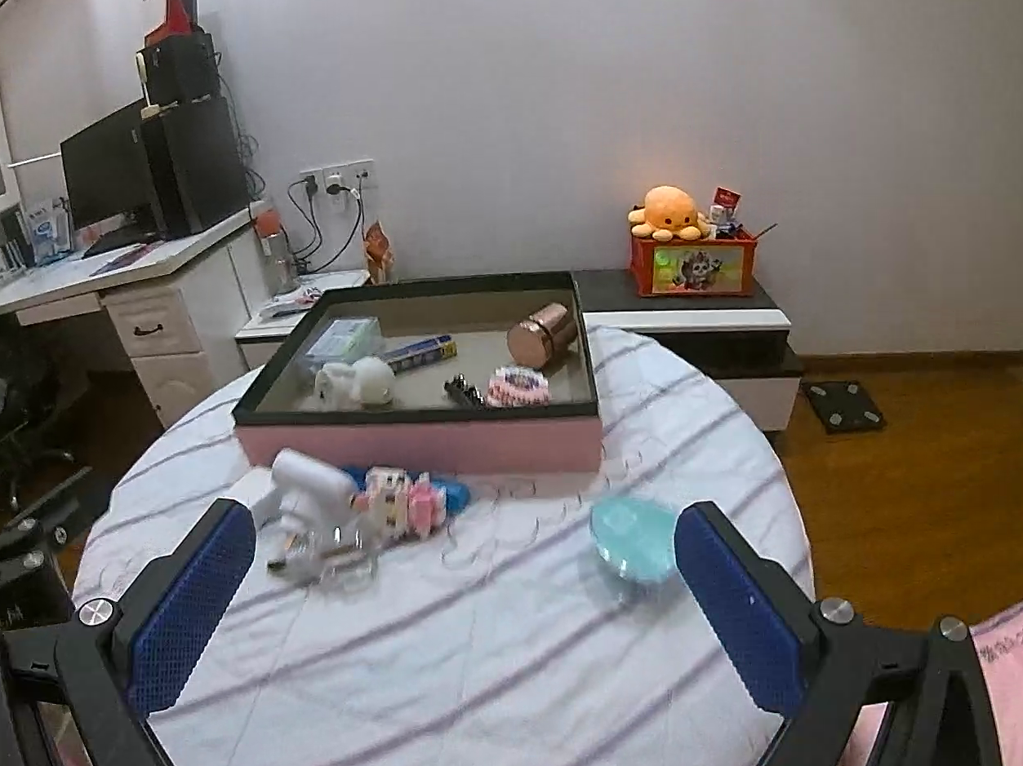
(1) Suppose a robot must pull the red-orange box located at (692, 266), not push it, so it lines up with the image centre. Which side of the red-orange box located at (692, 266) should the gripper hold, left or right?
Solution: Left
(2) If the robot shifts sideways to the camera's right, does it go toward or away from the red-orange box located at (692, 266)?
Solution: Toward
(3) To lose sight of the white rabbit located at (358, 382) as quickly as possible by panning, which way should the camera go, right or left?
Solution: Right
